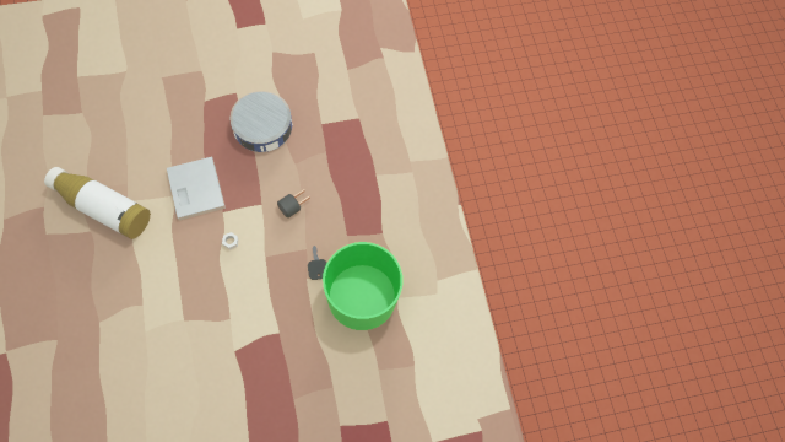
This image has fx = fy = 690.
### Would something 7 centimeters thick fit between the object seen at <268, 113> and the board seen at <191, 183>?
No.

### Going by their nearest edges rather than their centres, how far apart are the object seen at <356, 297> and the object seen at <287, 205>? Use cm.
10

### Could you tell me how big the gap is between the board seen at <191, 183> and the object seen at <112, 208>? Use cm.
3

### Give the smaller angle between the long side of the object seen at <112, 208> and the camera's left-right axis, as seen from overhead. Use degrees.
28

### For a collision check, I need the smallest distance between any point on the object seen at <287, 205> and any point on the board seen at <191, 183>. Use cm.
7

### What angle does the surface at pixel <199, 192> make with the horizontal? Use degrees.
0

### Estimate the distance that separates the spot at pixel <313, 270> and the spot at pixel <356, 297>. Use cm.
7

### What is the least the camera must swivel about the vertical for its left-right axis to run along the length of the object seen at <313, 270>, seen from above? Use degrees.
79

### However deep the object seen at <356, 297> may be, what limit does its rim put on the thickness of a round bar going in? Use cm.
9

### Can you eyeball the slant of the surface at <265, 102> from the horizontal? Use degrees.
0

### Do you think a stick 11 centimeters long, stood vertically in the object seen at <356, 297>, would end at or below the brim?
No.

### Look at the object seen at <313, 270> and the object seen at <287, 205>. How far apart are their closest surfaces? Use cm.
5

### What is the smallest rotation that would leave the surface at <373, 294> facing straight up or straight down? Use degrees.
0

